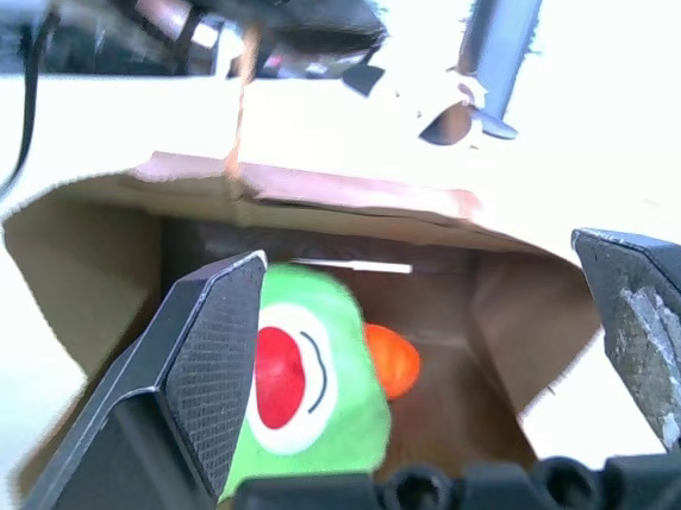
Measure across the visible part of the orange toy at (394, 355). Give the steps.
True size ≈ 3.5 cm
Opposite edges: (386, 327), (406, 392)
Apparent size = √((406 − 386)² + (392 − 327)²) = 68 px
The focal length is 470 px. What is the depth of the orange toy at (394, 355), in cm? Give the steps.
Distance from the camera = focal length × true size / apparent size = 470 × 3.5 / 68 = 24.2 cm
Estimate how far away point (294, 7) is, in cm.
12.7
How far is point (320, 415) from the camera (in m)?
0.18
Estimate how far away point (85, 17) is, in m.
0.15
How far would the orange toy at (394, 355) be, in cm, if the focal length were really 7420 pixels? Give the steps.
Distance from the camera = focal length × true size / apparent size = 7420 × 3.5 / 68 = 381.9 cm
